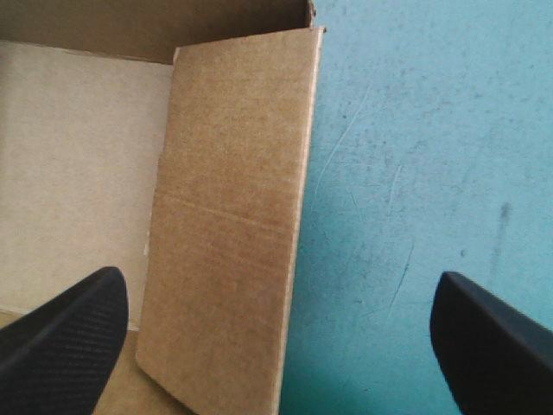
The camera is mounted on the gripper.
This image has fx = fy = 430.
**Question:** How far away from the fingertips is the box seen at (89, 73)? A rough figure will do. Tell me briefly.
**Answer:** About 23 cm.

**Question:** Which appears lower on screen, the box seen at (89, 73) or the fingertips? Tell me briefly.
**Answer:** In the image, the fingertips appear lower than the box seen at (89, 73).

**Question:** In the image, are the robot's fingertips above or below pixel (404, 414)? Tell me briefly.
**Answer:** The robot's fingertips appear above pixel (404, 414) in the image.

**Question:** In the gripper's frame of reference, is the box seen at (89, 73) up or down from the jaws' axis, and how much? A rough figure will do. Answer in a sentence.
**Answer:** It's 4 cm up.

